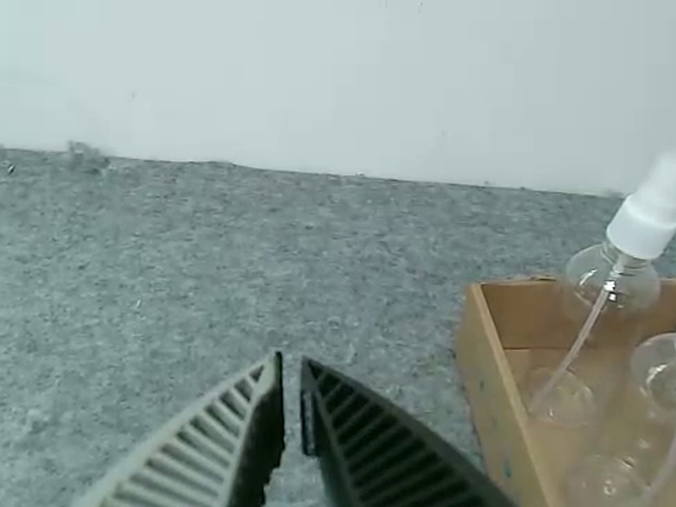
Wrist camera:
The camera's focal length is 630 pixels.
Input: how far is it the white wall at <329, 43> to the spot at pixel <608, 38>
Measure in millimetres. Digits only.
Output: 180
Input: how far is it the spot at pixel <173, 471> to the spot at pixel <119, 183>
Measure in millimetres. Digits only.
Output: 378
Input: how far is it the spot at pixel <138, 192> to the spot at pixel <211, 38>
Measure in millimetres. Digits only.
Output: 113
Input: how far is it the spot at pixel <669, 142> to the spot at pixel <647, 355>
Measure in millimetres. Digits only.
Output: 286
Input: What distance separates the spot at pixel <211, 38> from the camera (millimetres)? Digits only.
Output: 413
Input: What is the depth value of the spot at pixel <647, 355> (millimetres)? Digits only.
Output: 221
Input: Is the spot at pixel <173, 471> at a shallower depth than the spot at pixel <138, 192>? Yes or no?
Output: yes
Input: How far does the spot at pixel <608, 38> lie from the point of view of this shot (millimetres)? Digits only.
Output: 406
